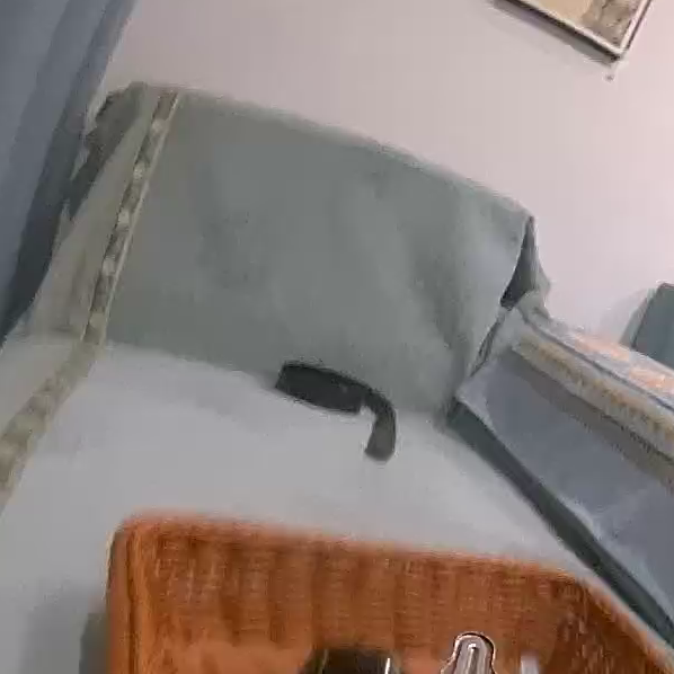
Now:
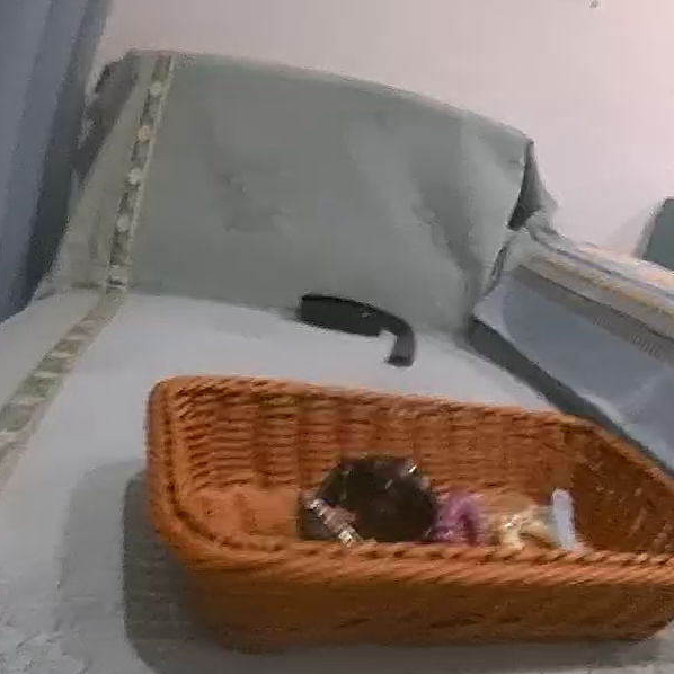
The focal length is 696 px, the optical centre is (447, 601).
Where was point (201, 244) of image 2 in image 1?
[185, 297]
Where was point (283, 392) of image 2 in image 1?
[259, 543]
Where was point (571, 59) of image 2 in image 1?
[581, 133]
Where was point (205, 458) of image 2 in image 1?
[171, 612]
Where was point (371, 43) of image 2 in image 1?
[380, 99]
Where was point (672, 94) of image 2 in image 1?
out of view
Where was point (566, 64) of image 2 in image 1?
[575, 139]
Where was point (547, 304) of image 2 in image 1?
[533, 395]
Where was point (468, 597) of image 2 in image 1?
out of view
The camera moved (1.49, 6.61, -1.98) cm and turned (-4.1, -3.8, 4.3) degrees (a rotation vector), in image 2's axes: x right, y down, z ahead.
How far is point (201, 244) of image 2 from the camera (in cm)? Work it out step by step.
In image 1: (185, 297)
Lens distortion: too large to triangulate
Depth ≈ 97.3 cm
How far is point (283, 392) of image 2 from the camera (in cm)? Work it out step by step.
In image 1: (259, 543)
Lens distortion: too large to triangulate
Depth ≈ 36.5 cm
